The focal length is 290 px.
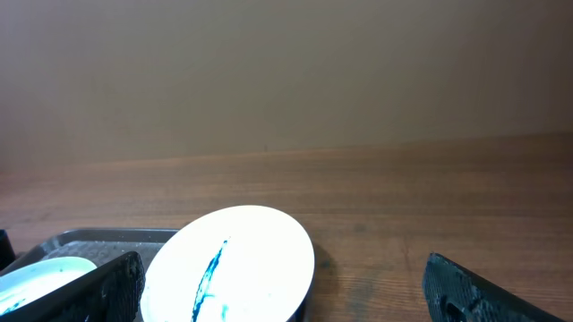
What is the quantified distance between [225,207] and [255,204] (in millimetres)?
51

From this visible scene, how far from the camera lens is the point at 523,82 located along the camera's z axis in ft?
1.703

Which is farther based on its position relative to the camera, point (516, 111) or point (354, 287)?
point (516, 111)

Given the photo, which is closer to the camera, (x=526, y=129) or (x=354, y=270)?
(x=354, y=270)

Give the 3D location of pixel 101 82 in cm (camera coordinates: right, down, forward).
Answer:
(-40.4, -17.1, 63.8)

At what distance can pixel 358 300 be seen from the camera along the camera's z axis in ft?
0.946

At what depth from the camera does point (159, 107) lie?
645mm

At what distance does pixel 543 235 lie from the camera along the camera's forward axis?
0.331 meters

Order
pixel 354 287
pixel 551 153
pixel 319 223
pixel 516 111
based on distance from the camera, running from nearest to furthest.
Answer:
pixel 354 287
pixel 319 223
pixel 551 153
pixel 516 111

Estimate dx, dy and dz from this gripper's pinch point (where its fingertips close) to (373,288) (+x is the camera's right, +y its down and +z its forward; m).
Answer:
(0.093, 0.098, 0.204)

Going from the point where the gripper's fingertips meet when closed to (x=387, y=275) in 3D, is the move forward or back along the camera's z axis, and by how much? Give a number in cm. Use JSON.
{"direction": "forward", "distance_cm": 21.6}

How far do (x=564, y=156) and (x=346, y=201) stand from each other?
0.372 m

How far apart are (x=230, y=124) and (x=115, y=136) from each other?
0.976 ft

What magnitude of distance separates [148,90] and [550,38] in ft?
2.489

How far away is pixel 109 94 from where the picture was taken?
2.127 feet

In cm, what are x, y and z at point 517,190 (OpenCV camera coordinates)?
(33.5, 4.3, 41.2)

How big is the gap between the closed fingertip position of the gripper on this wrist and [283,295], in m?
0.230

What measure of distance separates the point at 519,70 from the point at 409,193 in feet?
1.043

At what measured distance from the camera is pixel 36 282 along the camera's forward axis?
1.187 feet

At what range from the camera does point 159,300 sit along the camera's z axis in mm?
295

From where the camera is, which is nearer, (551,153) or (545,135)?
(551,153)

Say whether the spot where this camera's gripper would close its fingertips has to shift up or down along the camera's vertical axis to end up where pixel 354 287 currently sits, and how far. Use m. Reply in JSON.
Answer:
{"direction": "down", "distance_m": 0.099}

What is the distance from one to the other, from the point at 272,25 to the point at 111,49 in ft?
1.131

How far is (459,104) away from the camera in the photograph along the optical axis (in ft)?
1.809

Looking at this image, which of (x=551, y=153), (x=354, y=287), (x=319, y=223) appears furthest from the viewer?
(x=551, y=153)

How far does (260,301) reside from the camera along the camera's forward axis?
29.9 cm

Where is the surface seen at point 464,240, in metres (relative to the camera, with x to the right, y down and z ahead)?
(0.214, 0.095, 0.342)
